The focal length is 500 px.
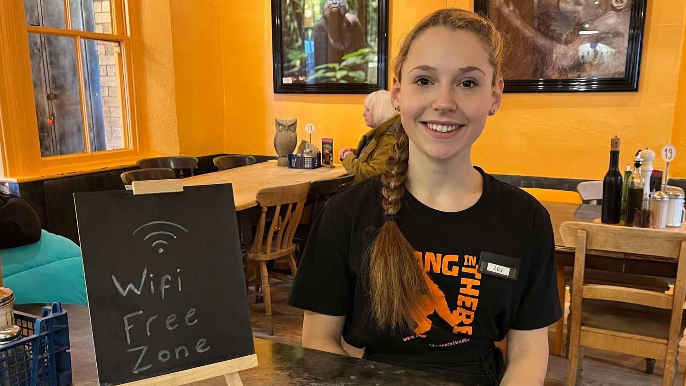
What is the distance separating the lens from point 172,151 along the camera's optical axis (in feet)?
13.9

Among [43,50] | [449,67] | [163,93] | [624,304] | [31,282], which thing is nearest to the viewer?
[449,67]

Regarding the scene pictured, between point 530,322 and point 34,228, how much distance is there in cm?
193

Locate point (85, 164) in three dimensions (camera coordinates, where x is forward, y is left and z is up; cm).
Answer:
(371, 192, 21)

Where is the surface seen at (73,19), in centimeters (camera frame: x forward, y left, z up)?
(361, 196, 126)

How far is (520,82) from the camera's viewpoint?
11.7ft

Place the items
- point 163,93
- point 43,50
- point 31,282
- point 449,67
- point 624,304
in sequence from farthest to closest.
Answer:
1. point 163,93
2. point 43,50
3. point 624,304
4. point 31,282
5. point 449,67

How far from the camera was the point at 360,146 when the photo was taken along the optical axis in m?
3.30

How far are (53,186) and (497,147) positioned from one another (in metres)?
3.12

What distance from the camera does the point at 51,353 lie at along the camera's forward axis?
33.9 inches

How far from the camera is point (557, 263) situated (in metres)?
2.22

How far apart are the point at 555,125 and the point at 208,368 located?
333 cm

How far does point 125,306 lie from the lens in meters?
0.76

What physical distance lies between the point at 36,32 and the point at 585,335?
370 centimetres

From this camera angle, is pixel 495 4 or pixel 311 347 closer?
pixel 311 347

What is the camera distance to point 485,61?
3.57 ft

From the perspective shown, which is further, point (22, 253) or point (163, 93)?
point (163, 93)

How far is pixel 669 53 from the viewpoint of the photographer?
3197 mm

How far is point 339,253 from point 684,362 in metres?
2.37

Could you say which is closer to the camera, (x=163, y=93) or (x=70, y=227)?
(x=70, y=227)

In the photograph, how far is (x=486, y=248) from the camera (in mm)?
1114

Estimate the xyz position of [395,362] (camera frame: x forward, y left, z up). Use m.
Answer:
(1.14, -0.12, -0.39)

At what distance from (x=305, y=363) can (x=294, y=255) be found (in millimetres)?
2827
